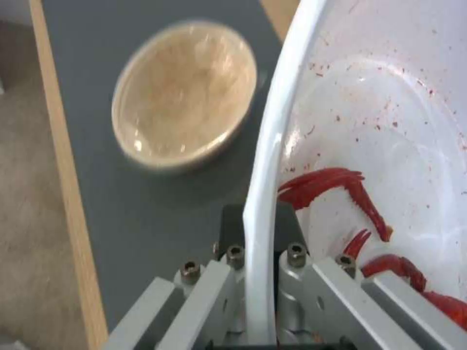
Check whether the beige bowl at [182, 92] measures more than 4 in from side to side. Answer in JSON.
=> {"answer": true}
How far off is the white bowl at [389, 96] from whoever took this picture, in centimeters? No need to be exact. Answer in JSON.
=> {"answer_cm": 16}
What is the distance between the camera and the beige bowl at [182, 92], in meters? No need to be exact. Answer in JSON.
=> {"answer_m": 0.36}
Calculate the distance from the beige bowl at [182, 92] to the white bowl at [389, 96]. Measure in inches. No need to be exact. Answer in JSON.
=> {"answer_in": 11}
